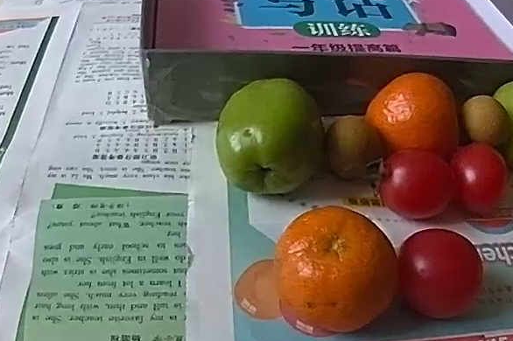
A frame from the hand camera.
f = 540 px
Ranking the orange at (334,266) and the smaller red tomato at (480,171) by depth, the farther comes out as the smaller red tomato.
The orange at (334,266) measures 1.6 inches across.
